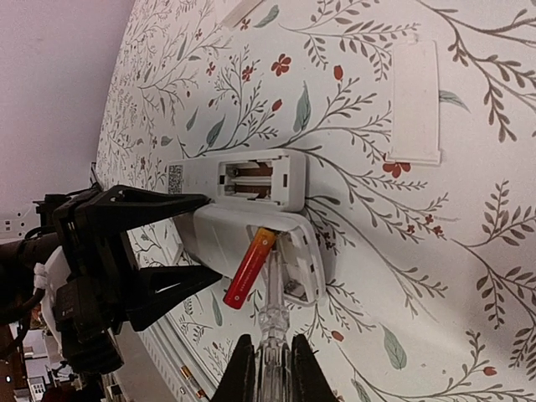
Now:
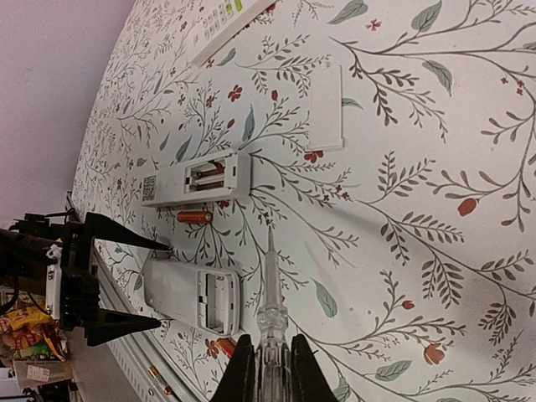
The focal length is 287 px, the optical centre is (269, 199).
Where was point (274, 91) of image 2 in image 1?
[337, 67]
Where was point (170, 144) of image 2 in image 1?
[199, 123]
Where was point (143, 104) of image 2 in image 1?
[166, 72]
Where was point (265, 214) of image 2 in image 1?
[326, 235]
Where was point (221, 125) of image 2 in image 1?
[264, 106]
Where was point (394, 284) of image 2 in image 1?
[479, 347]
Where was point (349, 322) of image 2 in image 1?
[418, 377]
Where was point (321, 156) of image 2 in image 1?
[407, 169]
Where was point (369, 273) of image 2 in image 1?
[453, 330]
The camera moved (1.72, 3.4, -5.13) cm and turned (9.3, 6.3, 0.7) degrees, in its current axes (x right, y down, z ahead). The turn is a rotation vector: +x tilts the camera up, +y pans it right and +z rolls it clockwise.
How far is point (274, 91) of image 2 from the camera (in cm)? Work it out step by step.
Same point in image 1: (337, 67)
Lens distortion: too large to triangulate
Depth ≈ 21.4 cm
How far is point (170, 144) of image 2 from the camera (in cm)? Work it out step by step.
Same point in image 1: (199, 123)
Lens distortion: too large to triangulate
Depth ≈ 30.3 cm
